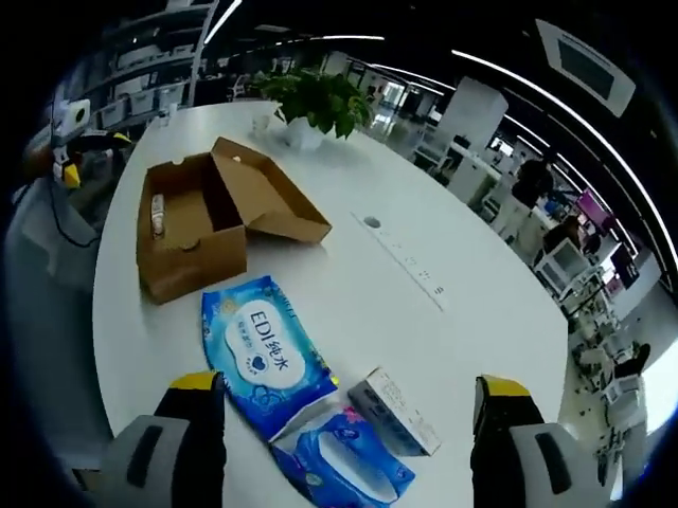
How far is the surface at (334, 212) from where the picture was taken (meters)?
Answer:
0.488 m
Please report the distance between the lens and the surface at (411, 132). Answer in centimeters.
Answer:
425.0 cm
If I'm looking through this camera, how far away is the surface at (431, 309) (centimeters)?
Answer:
38.6 cm
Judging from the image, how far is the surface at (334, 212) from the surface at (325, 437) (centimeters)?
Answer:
43.3 cm
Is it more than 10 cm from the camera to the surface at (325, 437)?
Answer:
yes
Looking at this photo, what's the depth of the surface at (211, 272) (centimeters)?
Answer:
26.9 cm
